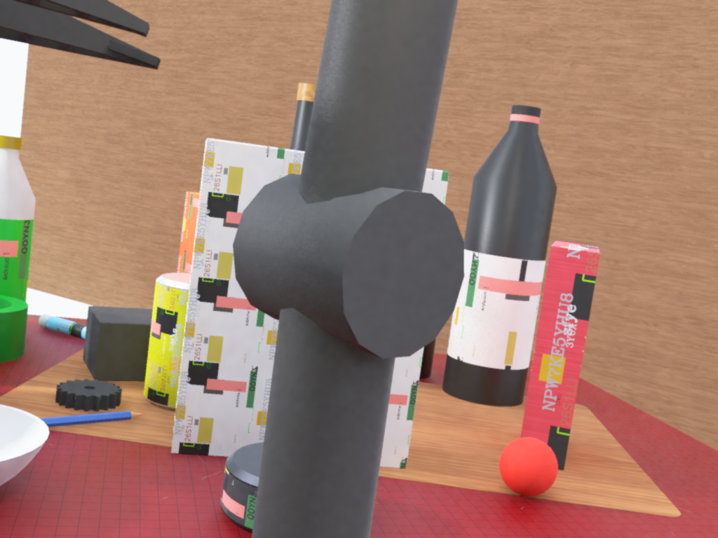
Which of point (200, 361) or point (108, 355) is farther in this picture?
point (108, 355)

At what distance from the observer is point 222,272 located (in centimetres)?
61.0

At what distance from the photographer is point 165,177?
5143 mm

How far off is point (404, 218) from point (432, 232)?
0.017m

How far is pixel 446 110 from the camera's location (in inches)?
165.68

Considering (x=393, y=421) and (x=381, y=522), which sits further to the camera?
(x=393, y=421)

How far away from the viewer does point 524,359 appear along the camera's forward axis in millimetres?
894

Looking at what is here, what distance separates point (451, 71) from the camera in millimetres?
4189

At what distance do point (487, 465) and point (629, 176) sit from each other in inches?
130.86

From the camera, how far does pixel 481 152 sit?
4123 millimetres

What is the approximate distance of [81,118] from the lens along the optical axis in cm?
548.4

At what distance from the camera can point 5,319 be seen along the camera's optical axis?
797 mm

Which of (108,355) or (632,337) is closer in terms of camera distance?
(108,355)

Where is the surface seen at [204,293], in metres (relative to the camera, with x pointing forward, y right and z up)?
(0.609, -0.111, -0.017)

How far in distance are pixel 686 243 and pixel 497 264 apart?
10.081 feet

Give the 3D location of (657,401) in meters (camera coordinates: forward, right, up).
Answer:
(3.746, 1.311, -0.584)

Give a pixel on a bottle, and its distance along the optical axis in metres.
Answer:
[502, 268], 0.868 metres

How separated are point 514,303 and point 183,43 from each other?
14.921 feet
